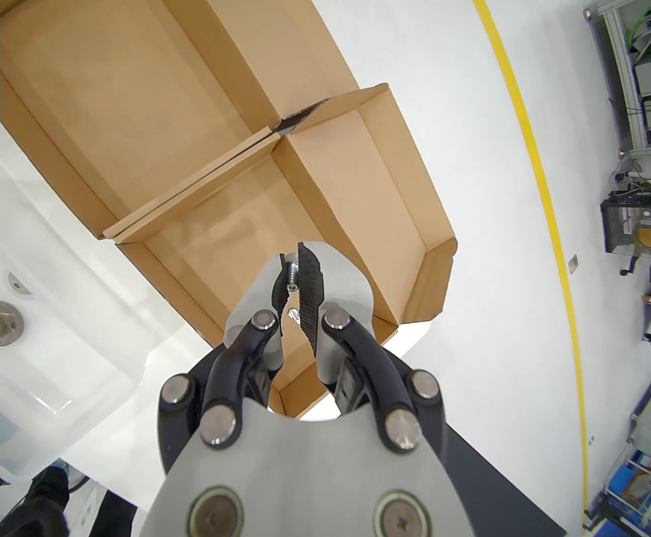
From the camera's viewpoint, is the spot at <543, 130> closer in than the spot at <371, 276>? (Y/N) -> N.
Estimate how far from the lens the spot at <342, 311> is. Round it. -> Looking through the camera, the spot at <342, 311> is about 3 inches away.
Could you work out the distance between the spot at <342, 311> and the spot at <150, 336>? Round it. -> Going straight from the spot at <342, 311> to the spot at <150, 336> covers 13 inches.
What's the 3D distance the spot at <66, 318> to the spot at <371, 276>? Round it. -> The straight-line distance between the spot at <66, 318> and the spot at <371, 276> is 15 inches.
How far does the spot at <219, 239> lie from the point of view of this shot? Round it. -> The camera's distance to the spot at <219, 239> comes out to 13 inches.
Let me know the depth of the spot at <150, 336>. Round it. -> Looking through the camera, the spot at <150, 336> is about 13 inches away.
Tell me the distance between the camera and the spot at <66, 318>. Round it. -> In camera coordinates, the spot at <66, 318> has a depth of 12 inches.
